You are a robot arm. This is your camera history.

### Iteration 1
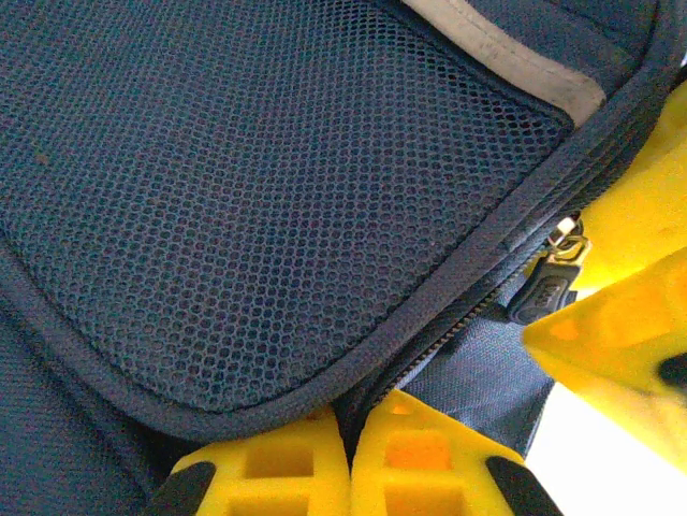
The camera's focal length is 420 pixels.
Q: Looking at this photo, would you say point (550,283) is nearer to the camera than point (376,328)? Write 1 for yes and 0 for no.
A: 0

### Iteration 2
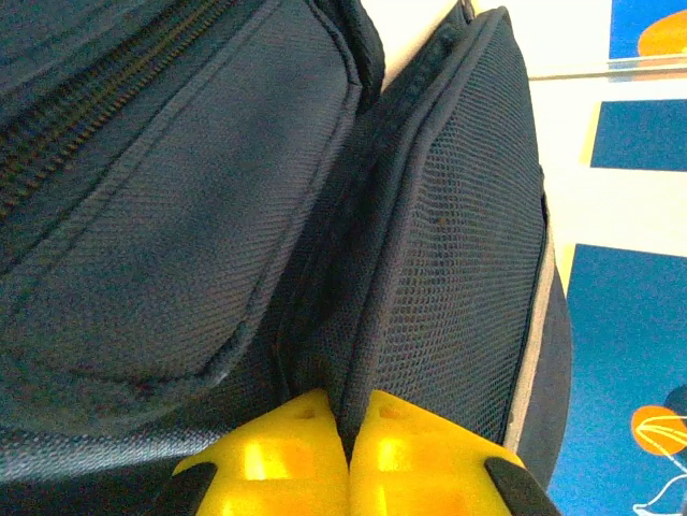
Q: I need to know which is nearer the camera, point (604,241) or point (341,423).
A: point (341,423)
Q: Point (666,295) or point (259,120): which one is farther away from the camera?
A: point (666,295)
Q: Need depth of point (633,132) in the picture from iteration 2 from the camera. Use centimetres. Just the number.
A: 57.6
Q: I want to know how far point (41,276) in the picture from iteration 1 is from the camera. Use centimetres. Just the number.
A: 8.0
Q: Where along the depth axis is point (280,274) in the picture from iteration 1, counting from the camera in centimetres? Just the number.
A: 8.0
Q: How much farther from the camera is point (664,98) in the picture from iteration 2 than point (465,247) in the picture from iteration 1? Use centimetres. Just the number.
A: 48.3
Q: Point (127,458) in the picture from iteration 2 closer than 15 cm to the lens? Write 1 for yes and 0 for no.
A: 1
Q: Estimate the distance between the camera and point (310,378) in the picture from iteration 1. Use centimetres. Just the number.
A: 7.2
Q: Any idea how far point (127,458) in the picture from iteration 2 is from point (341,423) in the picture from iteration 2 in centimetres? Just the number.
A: 4.1
